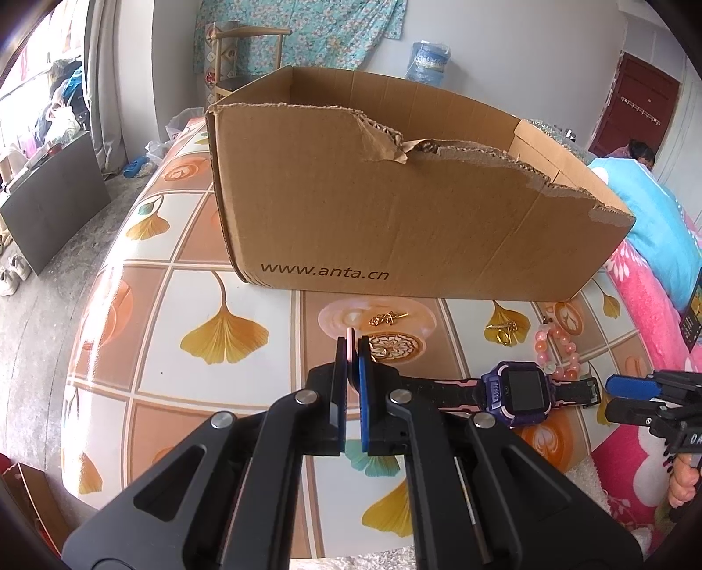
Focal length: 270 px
the cardboard box at column 395, row 206 to the spot at column 240, row 353 straight line:
11.5 centimeters
the cardboard box at column 395, row 206 depth:
12.5 centimeters
the spot at column 340, row 135 depth:
9.6 centimeters
camera-to-patterned tabletop at column 184, row 307 distance:
15.0 centimeters
larger camera distance the spot at column 255, row 432 or the spot at column 507, row 83:
the spot at column 507, row 83
depth at the spot at column 310, row 119:
9.0 centimeters
